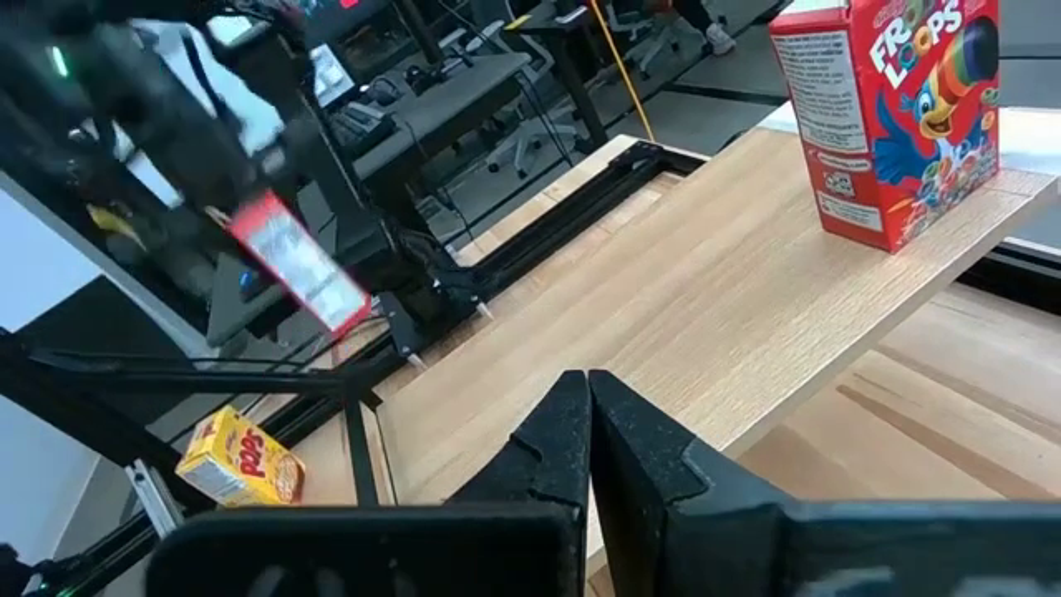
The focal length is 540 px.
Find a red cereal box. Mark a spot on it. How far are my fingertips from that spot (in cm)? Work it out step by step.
Where the fingertips would meet: pixel (593, 390), depth ≈ 10.9 cm
Red cereal box: pixel (889, 60), depth ≈ 21.4 cm
Ahead = object depth - fingertip depth = 21.4 - 10.9 = 10.5 cm
Right of the fingertips ≈ 12.9 cm
Down from the fingertips ≈ -11.4 cm
Straight-line distance = √(ahead² + right² + down²) = √(10.5² + 12.9² + (-11.4)²) = 20.2 cm
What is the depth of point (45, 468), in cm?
284.3
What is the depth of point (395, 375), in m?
0.687
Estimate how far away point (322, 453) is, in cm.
64.1
